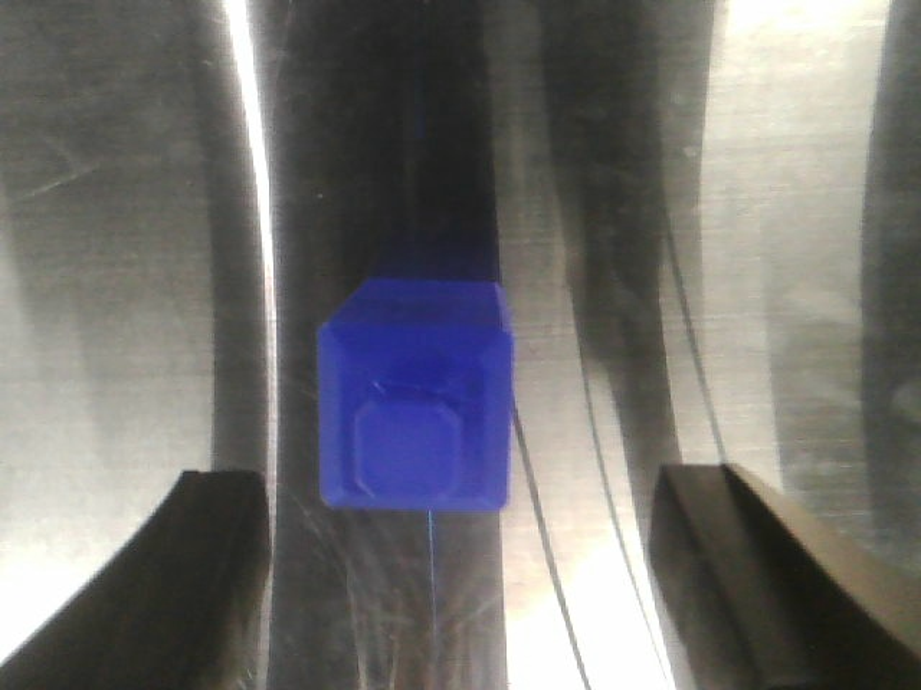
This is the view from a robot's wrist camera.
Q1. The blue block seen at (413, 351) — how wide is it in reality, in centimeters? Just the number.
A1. 4.3

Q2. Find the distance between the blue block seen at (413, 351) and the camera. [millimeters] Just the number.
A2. 161

